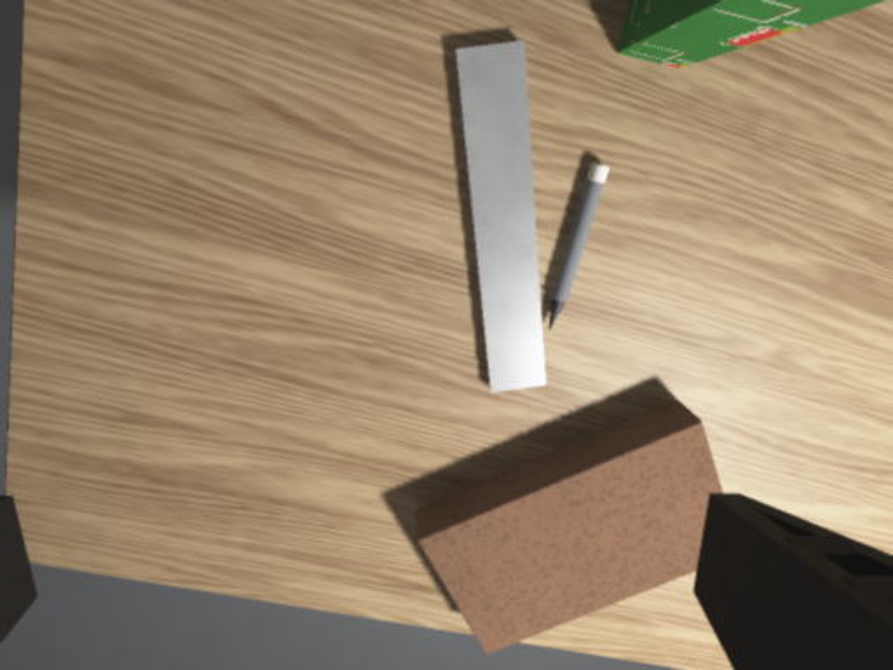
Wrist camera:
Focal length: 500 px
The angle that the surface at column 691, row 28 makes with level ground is 90°.
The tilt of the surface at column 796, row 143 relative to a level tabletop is 0°.
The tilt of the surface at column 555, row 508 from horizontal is 0°.
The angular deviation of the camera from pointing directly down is 20°.
